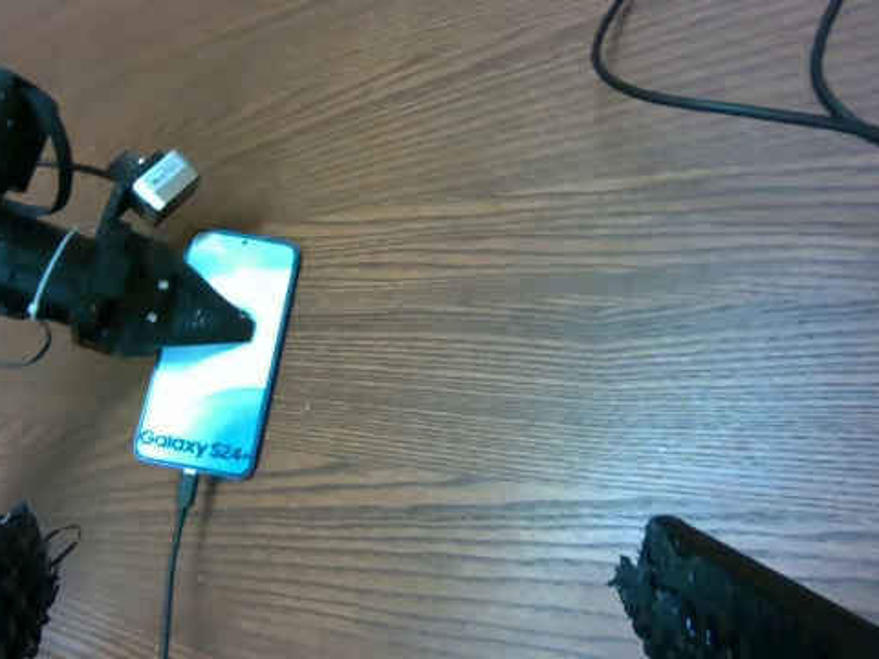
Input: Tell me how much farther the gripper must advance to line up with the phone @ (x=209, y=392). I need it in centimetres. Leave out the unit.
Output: 26
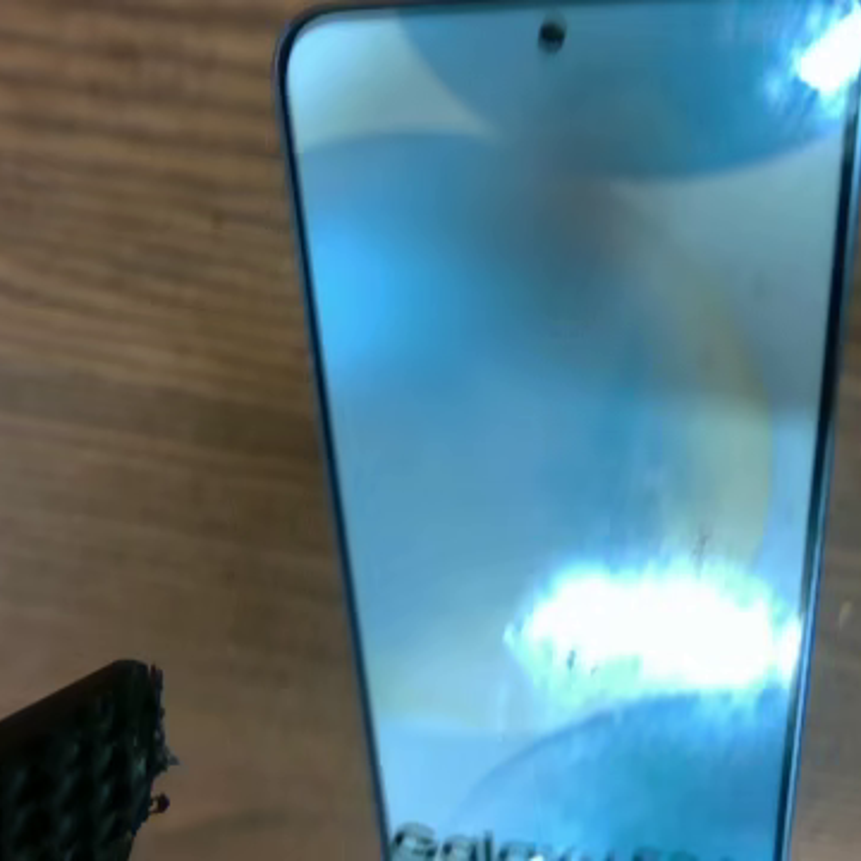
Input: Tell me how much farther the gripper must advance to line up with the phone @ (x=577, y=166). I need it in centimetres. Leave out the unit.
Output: 4
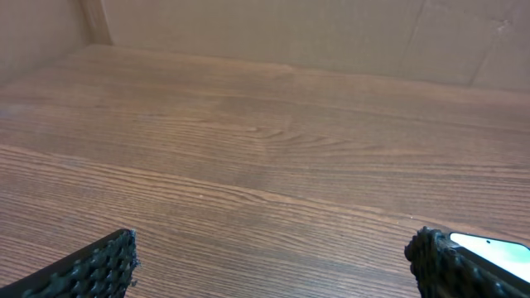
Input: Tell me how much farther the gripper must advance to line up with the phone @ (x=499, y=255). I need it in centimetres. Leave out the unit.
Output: 11
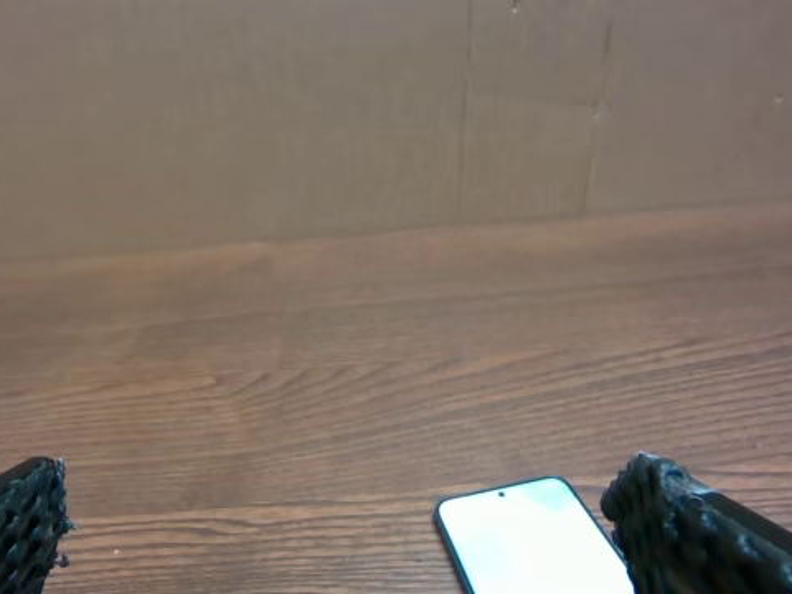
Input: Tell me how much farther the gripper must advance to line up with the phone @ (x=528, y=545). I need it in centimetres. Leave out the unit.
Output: 11
